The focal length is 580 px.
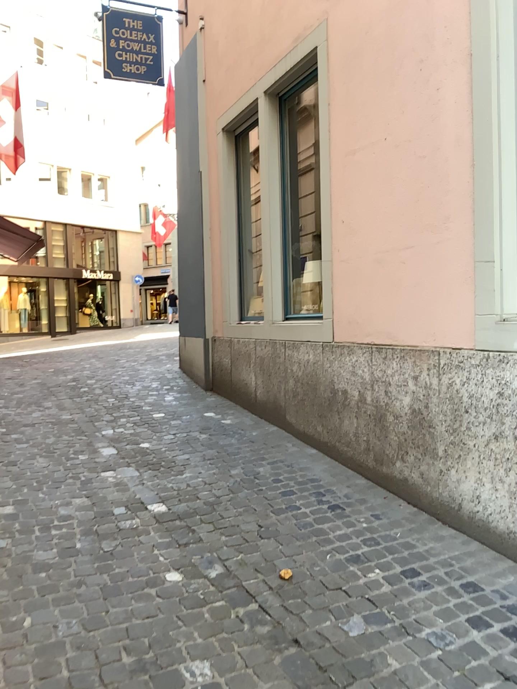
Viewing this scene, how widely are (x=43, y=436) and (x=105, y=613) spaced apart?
2.57 m

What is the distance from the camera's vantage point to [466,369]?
3.02 meters

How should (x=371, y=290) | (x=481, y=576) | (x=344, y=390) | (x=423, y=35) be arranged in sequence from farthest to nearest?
(x=344, y=390), (x=371, y=290), (x=423, y=35), (x=481, y=576)

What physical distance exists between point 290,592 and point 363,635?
0.39 meters

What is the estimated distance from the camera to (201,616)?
90.7 inches

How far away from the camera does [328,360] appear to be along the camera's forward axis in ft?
13.9

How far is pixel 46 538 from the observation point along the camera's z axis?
293 centimetres

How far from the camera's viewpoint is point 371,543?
9.55 feet

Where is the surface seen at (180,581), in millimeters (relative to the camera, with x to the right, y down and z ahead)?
(-352, 1061, 2555)

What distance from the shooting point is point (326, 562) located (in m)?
2.74

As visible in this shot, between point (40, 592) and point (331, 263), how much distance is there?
9.19ft

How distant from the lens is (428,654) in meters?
2.09

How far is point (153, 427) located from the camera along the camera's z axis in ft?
16.2

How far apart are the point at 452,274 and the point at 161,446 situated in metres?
2.53

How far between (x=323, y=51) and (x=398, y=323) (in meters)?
2.12

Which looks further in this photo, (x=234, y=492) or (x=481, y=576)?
(x=234, y=492)

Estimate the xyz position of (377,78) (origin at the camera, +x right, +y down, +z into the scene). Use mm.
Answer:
(730, -1645, 3578)

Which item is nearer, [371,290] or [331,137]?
[371,290]

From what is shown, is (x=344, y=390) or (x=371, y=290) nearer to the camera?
(x=371, y=290)

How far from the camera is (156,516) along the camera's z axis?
321 cm

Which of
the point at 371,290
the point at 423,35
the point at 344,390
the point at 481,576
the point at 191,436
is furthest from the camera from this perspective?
the point at 191,436

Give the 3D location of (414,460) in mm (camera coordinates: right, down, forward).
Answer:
(907, 689, 3363)

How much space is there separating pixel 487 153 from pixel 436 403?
1.33 metres
